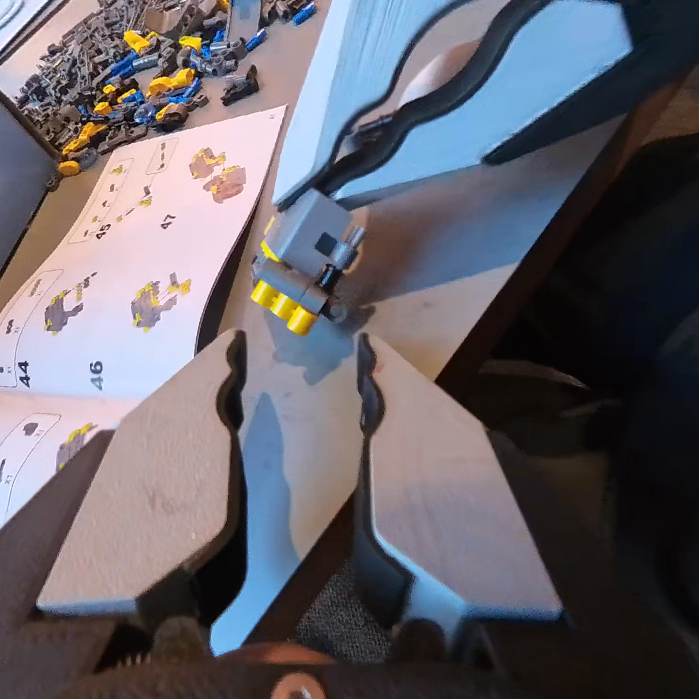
**Question:** What distance is the open white instruction booklet at pixel <134, 257> from the camera at? Give it in millimeters. Roughly is fine.
**Answer:** 225 millimetres

**Question:** Depth to the point at <164, 286>, please. Give it in millimeters. Roughly is fine.
**Answer:** 200 millimetres

**Question:** How far away from the viewer does the grey table at pixel <428, 245> sit? Give it in millimeters. Roughly is fine.
**Answer:** 188 millimetres

**Question:** Who's closer to the camera, the point at <369, 601> or the point at <572, 379>?
**Answer:** The point at <369, 601>

**Question:** How far off is the open white instruction booklet at pixel <134, 257> from the grey table at pixel <428, 245>? Give it in millimeters. Roughly is fine.
**Answer:** 142 millimetres

**Question:** Find the depth of the point at <523, 243>. Give it in millimeters. Roughly is fine.
**Answer:** 175 millimetres

**Question:** How far is it from the point at <369, 601> over to the point at <117, 60>? Give it in millimeters. Roughly is fine.
**Answer:** 419 millimetres

